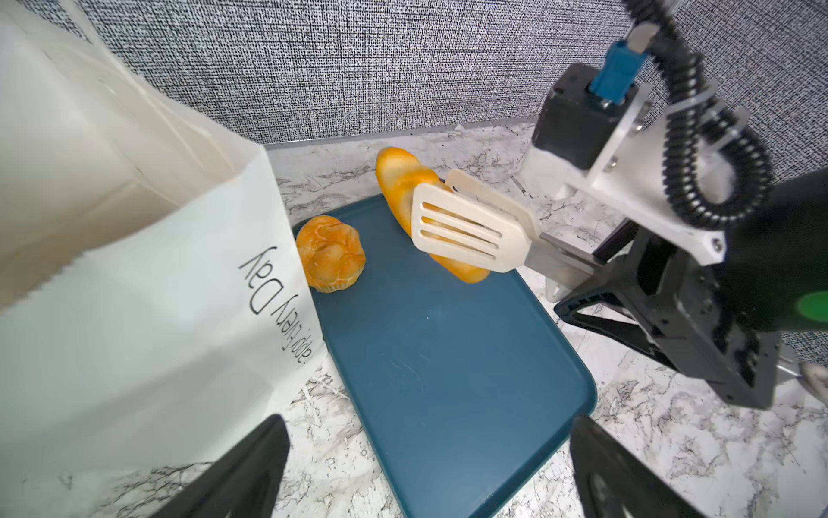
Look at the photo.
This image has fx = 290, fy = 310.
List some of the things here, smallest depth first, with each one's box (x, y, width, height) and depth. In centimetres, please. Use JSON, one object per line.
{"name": "white paper bag", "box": [0, 59, 326, 421], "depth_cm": 10.9}
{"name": "round brown pastry", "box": [296, 215, 70, 78], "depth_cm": 32.7}
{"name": "blue tray", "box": [311, 196, 285, 322], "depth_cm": 33.4}

